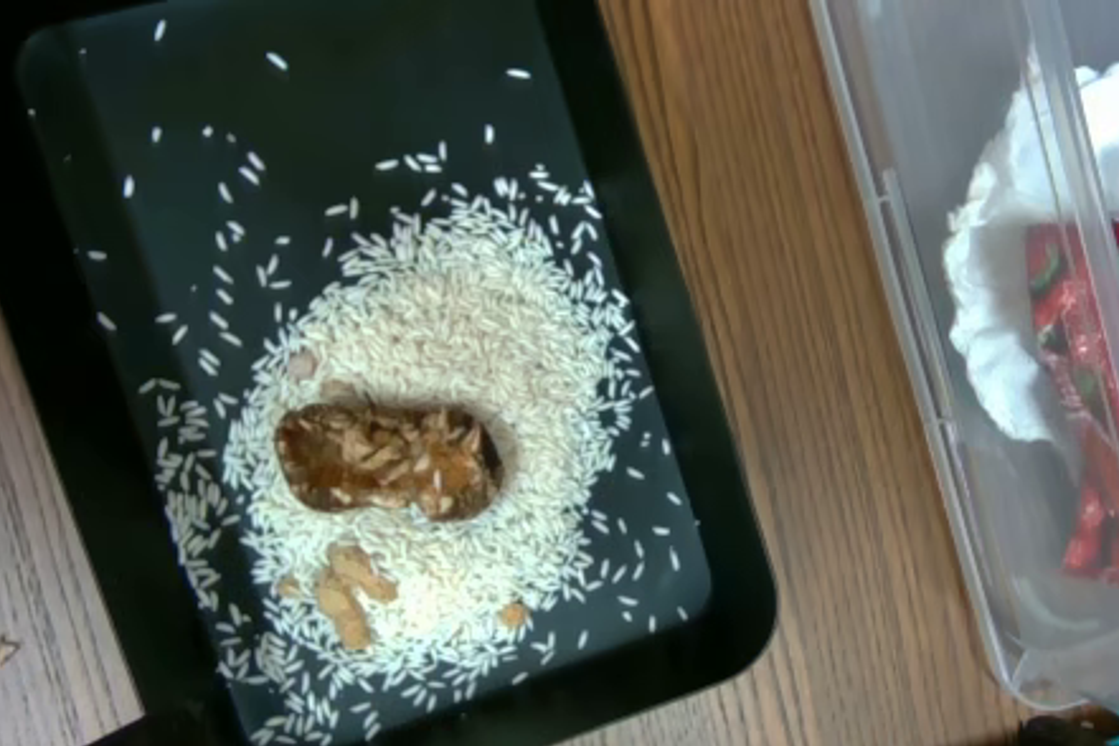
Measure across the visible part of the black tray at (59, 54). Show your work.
Real span ≈ 19.0 cm
Edge pixels: (49, 437), (660, 218)
Apparent span = √((660 − 49)² + (437 − 218)²) = 649 px
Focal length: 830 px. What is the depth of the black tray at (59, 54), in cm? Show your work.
Depth = focal length × real span / apparent span = 830 × 19.0 / 649 = 24.3 cm
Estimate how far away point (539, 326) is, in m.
0.283
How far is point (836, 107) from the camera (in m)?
0.303
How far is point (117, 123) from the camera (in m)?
0.261
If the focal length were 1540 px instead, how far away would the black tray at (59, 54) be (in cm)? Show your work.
Depth = focal length × real span / apparent span = 1540 × 19.0 / 649 = 45.1 cm
